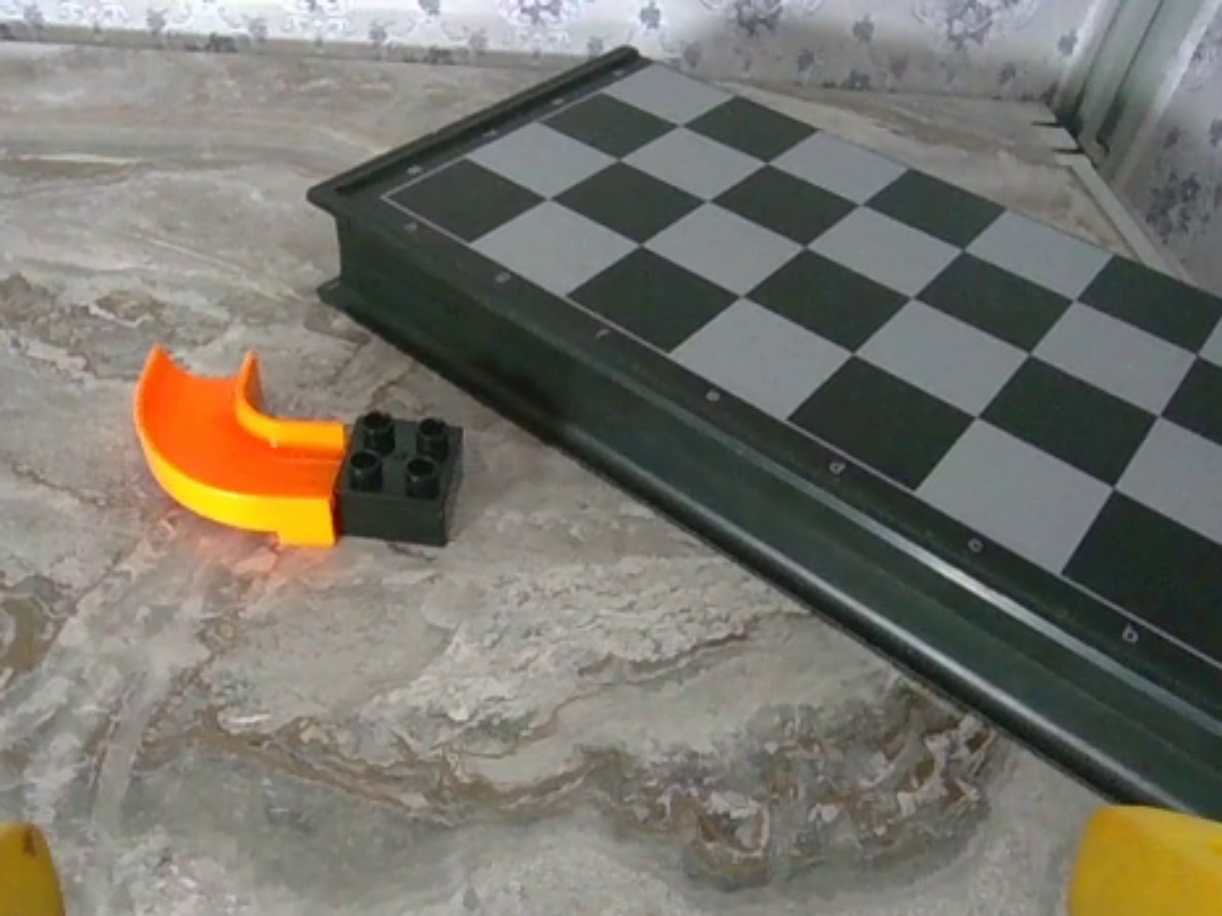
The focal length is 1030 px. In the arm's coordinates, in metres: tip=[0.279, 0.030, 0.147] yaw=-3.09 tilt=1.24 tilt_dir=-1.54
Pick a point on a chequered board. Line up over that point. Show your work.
Chequered board: at (1170, 451)
Where the gripper would land: below the image
Error right in the image ≈ 0.178 m
Error up in the image ≈ 0.165 m
Image right, in the arm's axes = (cos(yaw), sin(yaw)) = (cos(-3.09), sin(-3.09)) = (-0.999, -0.052)
Image up, in the arm's axes = (-sin(yaw), cos(yaw)) = (0.052, -0.999)
Move = error right · image right + error up · image up = 0.178 · (-0.999, -0.052) + 0.165 · (0.052, -0.999) = (-0.169, -0.174) m
New position = tip + move = (0.279, 0.030) + (-0.169, -0.174) = (0.110, -0.144) m
Length of the move = √((-0.169)² + (-0.174)²) = 0.243 m
Lined up before moving (within 0.02 m)? 0.243 ≥ 0.02, so no
